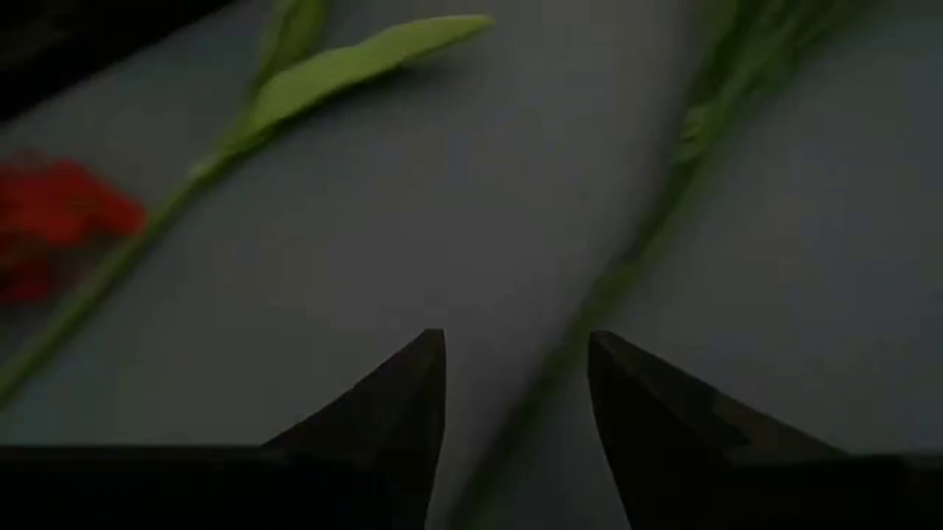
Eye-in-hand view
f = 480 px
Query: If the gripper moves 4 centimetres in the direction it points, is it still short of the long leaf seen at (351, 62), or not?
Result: yep
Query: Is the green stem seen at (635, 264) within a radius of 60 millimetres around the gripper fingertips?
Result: yep
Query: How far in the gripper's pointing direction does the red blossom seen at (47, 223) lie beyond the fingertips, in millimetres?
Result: 47 millimetres
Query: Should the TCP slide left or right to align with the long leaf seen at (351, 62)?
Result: left
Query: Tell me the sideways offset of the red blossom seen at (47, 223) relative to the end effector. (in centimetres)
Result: 14.3 centimetres to the left
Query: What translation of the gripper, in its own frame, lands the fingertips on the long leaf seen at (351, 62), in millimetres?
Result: 52 millimetres to the left; 64 millimetres up; 76 millimetres forward
